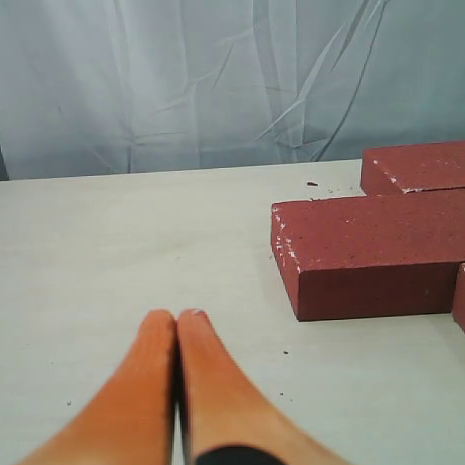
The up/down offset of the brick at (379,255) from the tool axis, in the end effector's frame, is 8.9 cm down.
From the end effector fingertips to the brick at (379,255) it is 30.7 cm.
